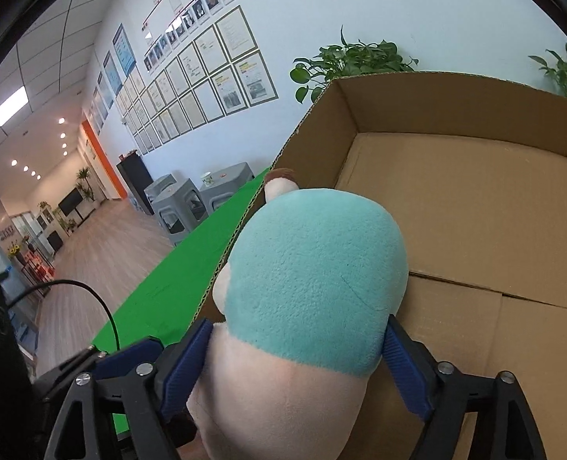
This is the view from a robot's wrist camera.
Quick one: depth of the open cardboard box seen at column 471, row 216? Reply in plain English. -> About 13.8cm.
Using depth, how far is the open cardboard box seen at column 471, row 216 from the point at column 177, row 272? Reply in plain English. -> ~44.7cm
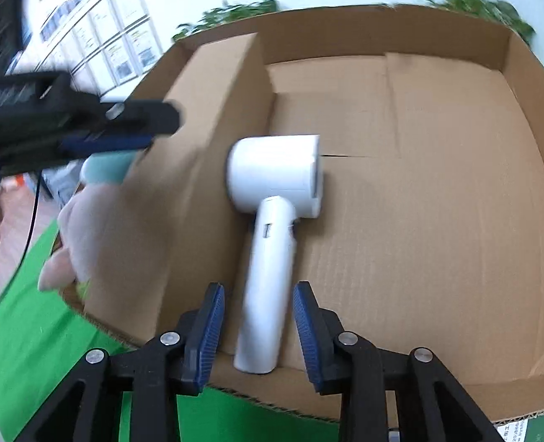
Quick one: depth of the point at column 323, row 351? Reply in plain English. -> About 7.4cm.
Using depth, how far is the point at column 142, row 35 from the point at column 114, row 228? Reply in plain English. -> ~169.1cm
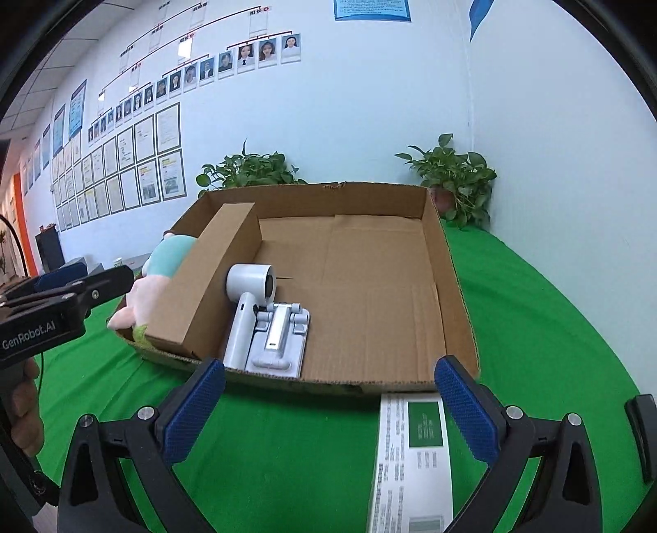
Quick one: depth of the white hair dryer seen at column 251, row 304? Reply in plain English. -> About 33.2cm.
Using depth, how far is the white hair dryer seen at column 251, row 304 from the white folding stand seen at column 279, row 340? Reply in plain English. -> ~6.6cm
